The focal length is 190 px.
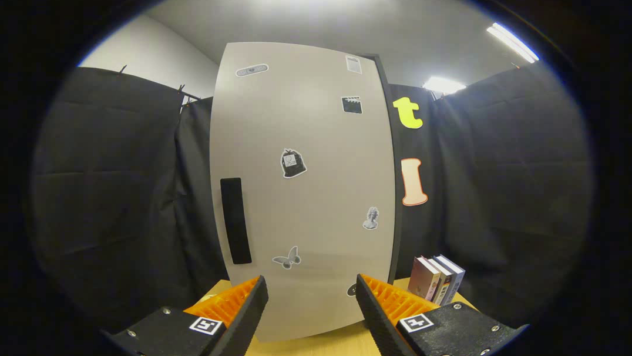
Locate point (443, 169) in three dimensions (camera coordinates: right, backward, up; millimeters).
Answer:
(774, -995, 79)

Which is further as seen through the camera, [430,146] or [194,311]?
[430,146]

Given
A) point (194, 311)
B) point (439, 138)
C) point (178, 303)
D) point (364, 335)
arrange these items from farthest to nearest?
point (439, 138) > point (178, 303) > point (364, 335) > point (194, 311)

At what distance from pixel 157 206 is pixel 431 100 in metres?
1.896

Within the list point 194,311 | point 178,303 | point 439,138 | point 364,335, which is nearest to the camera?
point 194,311

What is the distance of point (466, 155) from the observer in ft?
2.823

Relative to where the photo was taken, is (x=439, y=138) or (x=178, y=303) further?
(x=439, y=138)

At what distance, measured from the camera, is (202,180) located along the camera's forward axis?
94.7 centimetres

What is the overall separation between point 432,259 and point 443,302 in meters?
0.195

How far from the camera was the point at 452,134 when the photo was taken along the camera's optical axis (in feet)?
3.126

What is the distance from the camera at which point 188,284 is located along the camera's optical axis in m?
0.759

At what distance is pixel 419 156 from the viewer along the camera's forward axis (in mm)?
1034

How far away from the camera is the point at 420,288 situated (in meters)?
0.482

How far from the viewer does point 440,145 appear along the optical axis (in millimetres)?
1031

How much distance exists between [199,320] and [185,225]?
1058mm

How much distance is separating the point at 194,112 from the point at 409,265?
1734mm

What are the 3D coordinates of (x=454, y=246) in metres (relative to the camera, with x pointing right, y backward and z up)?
(0.803, -0.824, -0.419)

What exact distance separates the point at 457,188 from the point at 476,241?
36.6 cm

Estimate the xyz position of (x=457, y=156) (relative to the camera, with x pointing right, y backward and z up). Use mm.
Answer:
(837, -919, 171)

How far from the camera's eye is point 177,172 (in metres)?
0.923

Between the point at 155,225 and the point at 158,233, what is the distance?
0.170ft

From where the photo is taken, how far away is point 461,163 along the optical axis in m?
0.891

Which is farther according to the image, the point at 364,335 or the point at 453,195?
the point at 453,195
